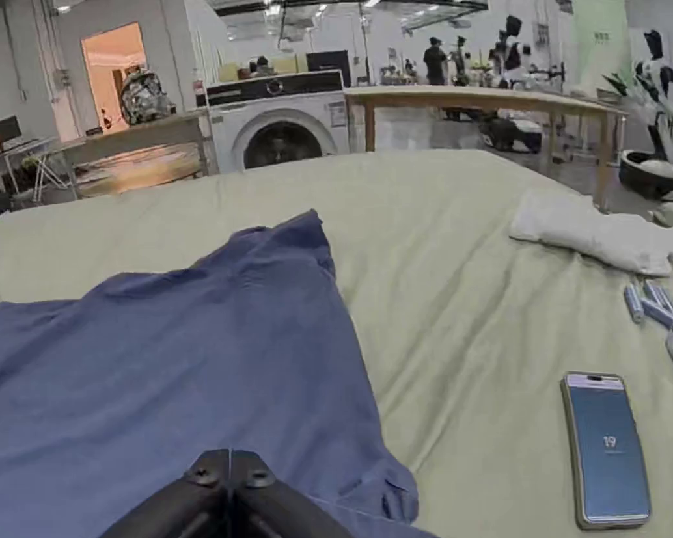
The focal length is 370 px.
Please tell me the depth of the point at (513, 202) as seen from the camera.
Around 72.9 centimeters.
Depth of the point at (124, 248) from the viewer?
Around 61.0 centimeters.
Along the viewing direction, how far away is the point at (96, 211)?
Around 85.2 centimeters.
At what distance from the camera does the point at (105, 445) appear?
Around 24.7 centimeters.
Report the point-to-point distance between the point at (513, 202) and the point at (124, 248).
Around 78.0 centimeters.
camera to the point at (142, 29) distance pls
Around 485.5 centimeters.
